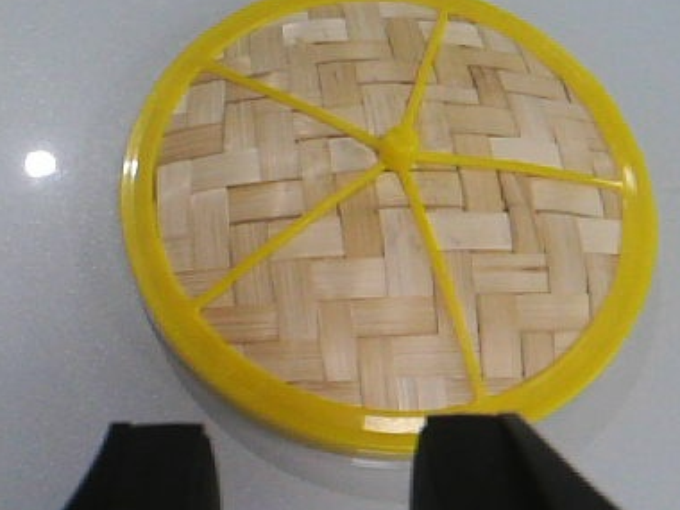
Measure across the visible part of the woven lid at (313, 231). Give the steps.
Actual size ≈ 21.9 cm
Endpoints: (139, 281), (632, 142)
Apparent size = sqrt((632 - 139)^2 + (281 - 142)^2) = 512 px
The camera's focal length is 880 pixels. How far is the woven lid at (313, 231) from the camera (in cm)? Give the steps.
Distance from the camera = focal length * actual size / apparent size = 880 * 21.9 / 512 = 37.6 cm
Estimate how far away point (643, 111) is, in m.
0.418
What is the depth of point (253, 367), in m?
0.329
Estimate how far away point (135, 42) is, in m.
0.416
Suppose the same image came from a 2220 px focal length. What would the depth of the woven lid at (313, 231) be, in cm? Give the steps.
Distance from the camera = focal length * actual size / apparent size = 2220 * 21.9 / 512 = 95.0 cm
